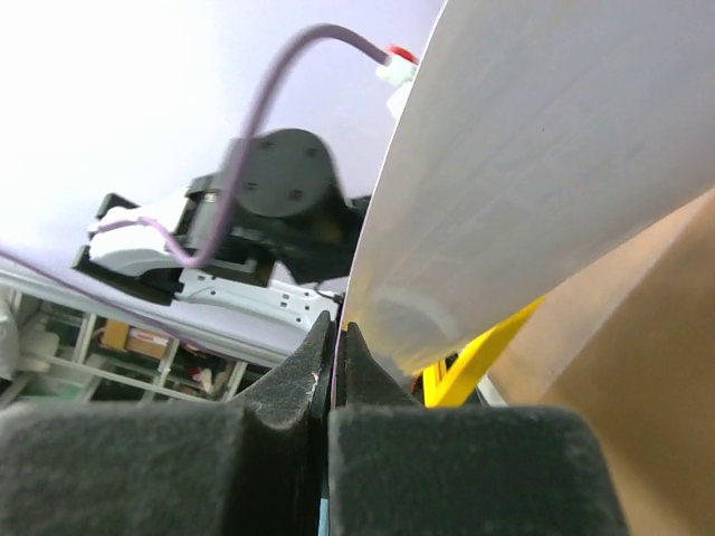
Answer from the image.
- Nearer to camera: the point at (661, 288), or the point at (208, 407)?
- The point at (208, 407).
- Which would the camera see as farther away: the point at (263, 251) or the point at (378, 143)?
- The point at (378, 143).
- How far is the point at (518, 354) from where the picture was taken?
- 440 mm.
- How far away does the point at (311, 108) sit from the point where this was shot?
- 761 mm.
- What's the 3D distance the point at (661, 288) to the point at (311, 108)?
- 616 mm.
- Report the depth value at the point at (193, 30).
- 688 mm.
